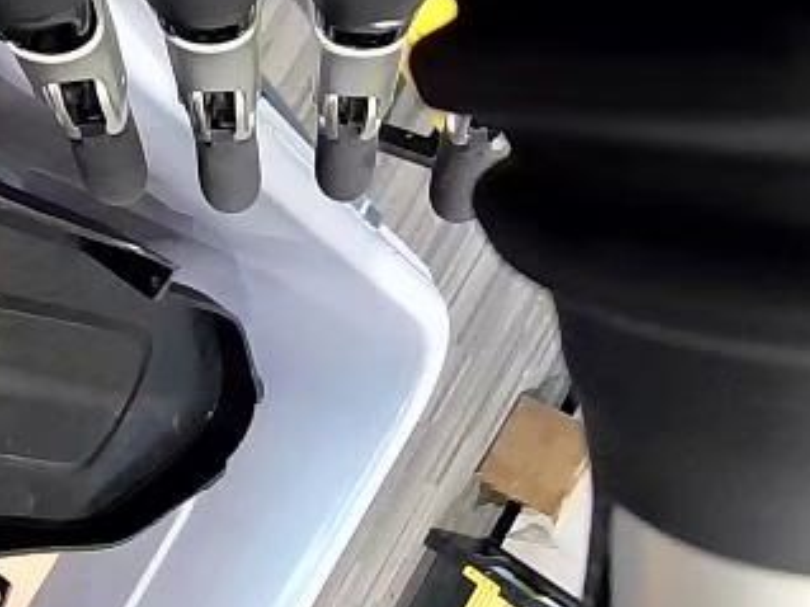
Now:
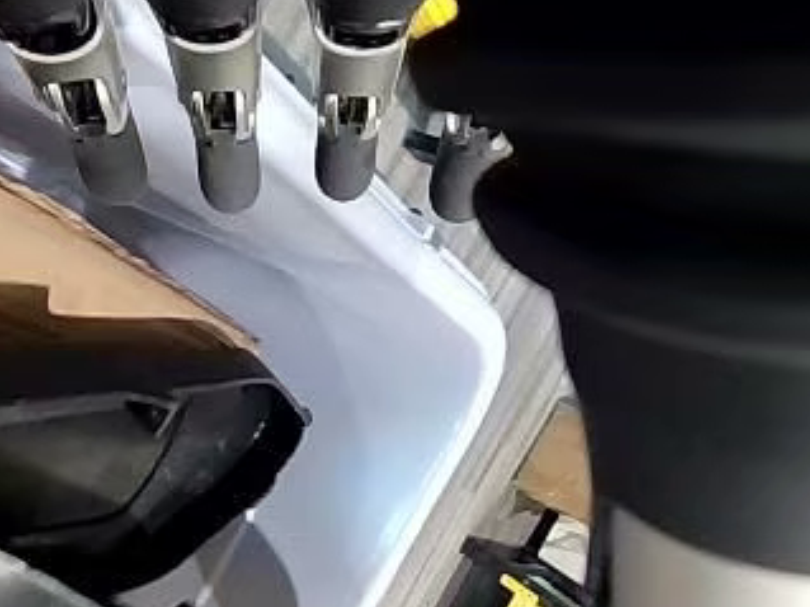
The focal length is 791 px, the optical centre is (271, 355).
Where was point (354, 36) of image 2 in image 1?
on the gripper
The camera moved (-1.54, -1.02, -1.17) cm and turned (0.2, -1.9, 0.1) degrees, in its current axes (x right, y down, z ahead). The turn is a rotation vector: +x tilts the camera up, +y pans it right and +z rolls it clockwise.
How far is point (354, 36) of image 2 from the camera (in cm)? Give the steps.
Same point in image 1: it moves with the camera, so can't triangulate
Depth by eye ≈ 13.7 cm
